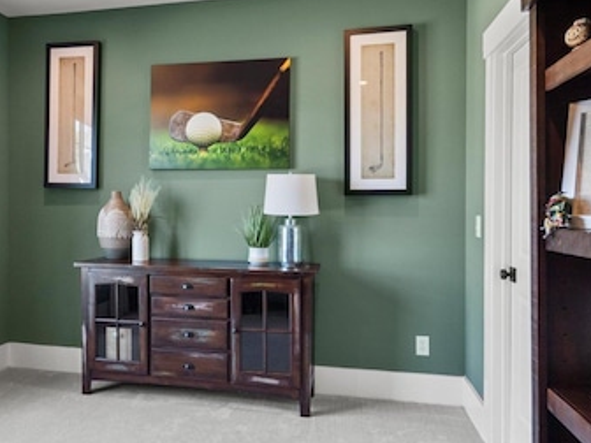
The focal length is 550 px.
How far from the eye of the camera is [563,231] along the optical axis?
1323mm

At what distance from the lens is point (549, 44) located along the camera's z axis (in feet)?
4.76

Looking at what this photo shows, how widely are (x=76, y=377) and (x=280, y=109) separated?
2431 millimetres

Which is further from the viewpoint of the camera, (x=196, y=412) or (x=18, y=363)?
(x=18, y=363)

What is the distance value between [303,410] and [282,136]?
5.76 ft

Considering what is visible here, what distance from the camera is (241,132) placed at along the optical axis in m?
3.78

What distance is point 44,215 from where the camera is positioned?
399cm

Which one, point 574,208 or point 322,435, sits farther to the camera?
point 322,435

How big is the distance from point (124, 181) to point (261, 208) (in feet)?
3.43

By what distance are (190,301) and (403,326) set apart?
140cm

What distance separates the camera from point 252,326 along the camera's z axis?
3.38 metres

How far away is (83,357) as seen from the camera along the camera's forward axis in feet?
11.5

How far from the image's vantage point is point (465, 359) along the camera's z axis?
12.1ft

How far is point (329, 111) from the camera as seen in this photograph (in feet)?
12.3

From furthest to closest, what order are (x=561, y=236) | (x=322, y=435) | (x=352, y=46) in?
1. (x=352, y=46)
2. (x=322, y=435)
3. (x=561, y=236)

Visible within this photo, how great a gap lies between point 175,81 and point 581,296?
3076mm

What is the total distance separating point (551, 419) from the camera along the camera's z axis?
1.46 metres

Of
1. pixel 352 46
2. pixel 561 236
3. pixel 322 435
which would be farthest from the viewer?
pixel 352 46

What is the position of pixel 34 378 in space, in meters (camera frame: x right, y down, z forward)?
(-1.89, 1.14, 3.75)

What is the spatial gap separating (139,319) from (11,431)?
38.3 inches

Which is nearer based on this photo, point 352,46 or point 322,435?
point 322,435

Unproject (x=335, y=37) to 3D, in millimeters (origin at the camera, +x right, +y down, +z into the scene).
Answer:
(244, -1240, 3732)

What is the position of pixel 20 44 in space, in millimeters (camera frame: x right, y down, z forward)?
(-2149, -1383, 3949)
